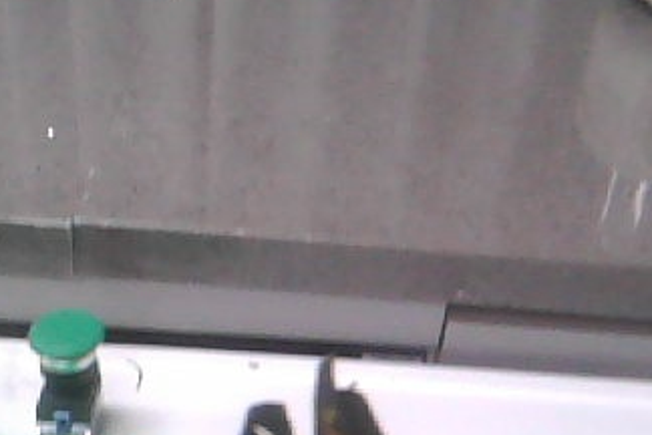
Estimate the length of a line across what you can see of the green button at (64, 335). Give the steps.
Physical size: about 3.7 cm
Endpoints: (29, 335), (103, 335)
Size in the image = 103 - 29 = 74 px
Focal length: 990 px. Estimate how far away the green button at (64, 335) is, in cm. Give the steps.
Depth = focal length * physical size / size in the image = 990 * 3.7 / 74 = 49.5 cm
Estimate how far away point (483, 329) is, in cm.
61.8
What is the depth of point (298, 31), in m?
0.852
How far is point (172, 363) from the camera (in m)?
0.609
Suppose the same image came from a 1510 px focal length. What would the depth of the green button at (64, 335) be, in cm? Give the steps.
Depth = focal length * physical size / size in the image = 1510 * 3.7 / 74 = 75.5 cm
